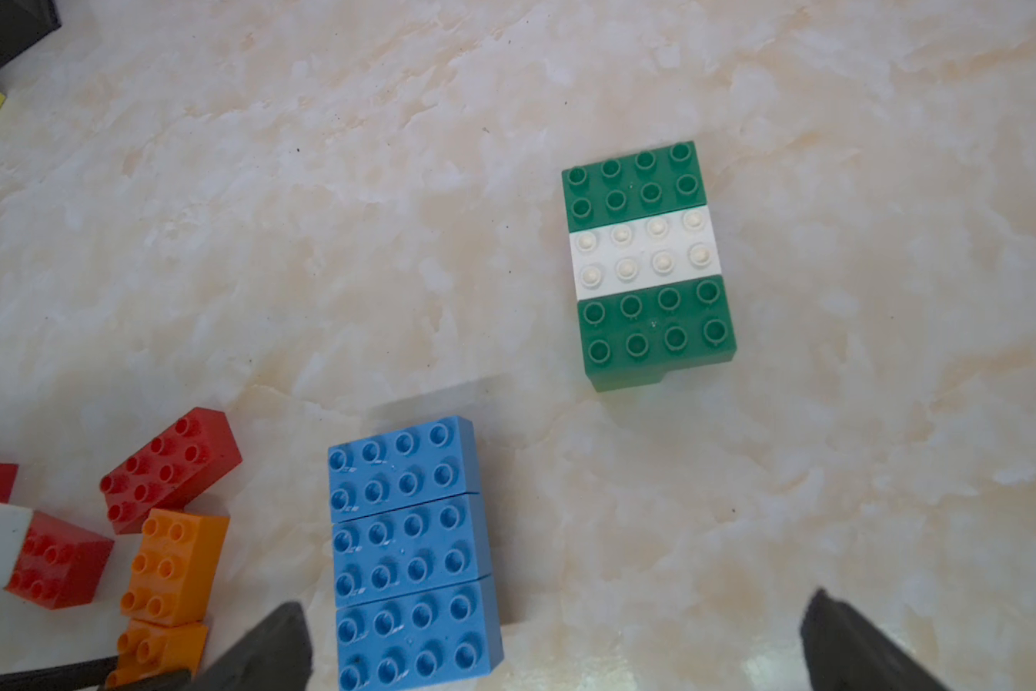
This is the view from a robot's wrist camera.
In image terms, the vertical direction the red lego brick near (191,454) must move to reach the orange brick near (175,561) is down.
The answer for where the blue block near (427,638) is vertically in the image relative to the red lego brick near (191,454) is down.
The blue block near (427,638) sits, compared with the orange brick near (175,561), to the right in the photo.
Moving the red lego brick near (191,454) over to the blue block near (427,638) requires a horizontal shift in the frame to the right.
